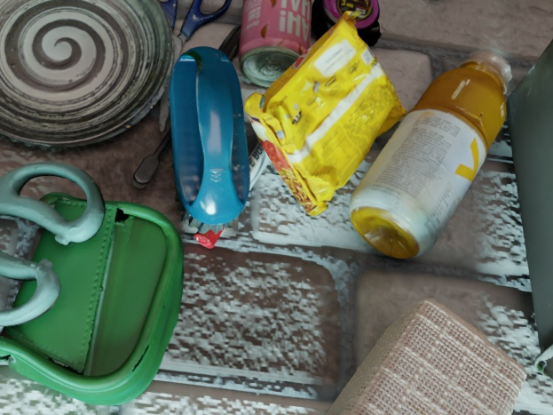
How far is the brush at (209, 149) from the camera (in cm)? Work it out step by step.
Edges: (203, 46), (215, 229)
Real size parallel to the image plane ≈ 13.3 cm
Size in the image = √((215 - 203)² + (229 - 46)²) = 183 px
Focal length ≈ 810 px
Depth = focal length × real size / size in the image = 810 × 13.3 / 183 = 58.9 cm
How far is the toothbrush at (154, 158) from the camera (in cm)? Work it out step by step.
Edges: (240, 31), (135, 187)
Real size parallel to the image plane ≈ 15.1 cm
Size in the image = √((240 - 135)² + (187 - 31)²) = 188 px
Depth = focal length × real size / size in the image = 810 × 15.1 / 188 = 65.1 cm
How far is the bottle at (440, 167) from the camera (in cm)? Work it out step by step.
Edges: (498, 55), (373, 247)
Real size parallel to the image plane ≈ 17.6 cm
Size in the image = √((498 - 373)² + (247 - 55)²) = 229 px
Depth = focal length × real size / size in the image = 810 × 17.6 / 229 = 62.3 cm
